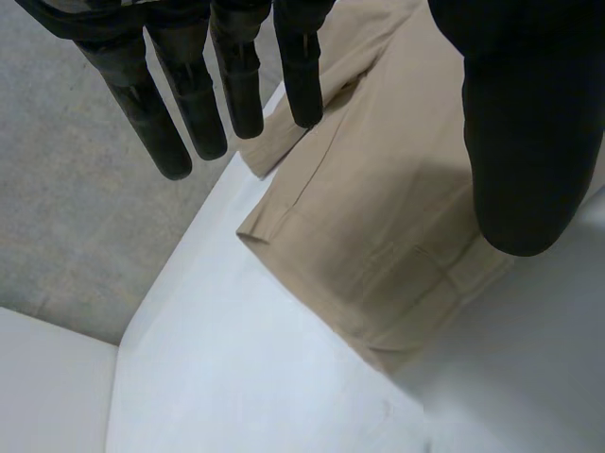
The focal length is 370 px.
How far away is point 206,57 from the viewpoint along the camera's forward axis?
2.028 feet

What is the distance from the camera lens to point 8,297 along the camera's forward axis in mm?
596

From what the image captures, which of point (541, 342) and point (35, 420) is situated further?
point (35, 420)

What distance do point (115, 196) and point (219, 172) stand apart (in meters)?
0.18

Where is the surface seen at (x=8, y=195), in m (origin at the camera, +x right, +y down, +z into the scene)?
(-0.452, -0.052, 0.562)

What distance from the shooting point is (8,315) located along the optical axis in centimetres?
57.9

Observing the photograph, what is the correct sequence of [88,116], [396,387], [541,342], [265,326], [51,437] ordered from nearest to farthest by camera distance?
[541,342] → [396,387] → [265,326] → [51,437] → [88,116]

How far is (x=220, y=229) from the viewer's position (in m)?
0.49

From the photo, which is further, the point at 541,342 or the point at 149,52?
the point at 149,52

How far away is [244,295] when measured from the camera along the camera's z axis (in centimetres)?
32.2

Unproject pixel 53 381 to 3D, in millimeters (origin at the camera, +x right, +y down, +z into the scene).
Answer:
(-338, 206, 497)

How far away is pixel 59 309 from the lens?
24.75 inches

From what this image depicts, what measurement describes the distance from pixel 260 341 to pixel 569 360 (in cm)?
18.8

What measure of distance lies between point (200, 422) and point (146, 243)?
0.45m

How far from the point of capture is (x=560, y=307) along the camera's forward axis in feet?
0.42

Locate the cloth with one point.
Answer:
(378, 208)

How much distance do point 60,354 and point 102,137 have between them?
1.126 ft

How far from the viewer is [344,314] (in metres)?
0.20
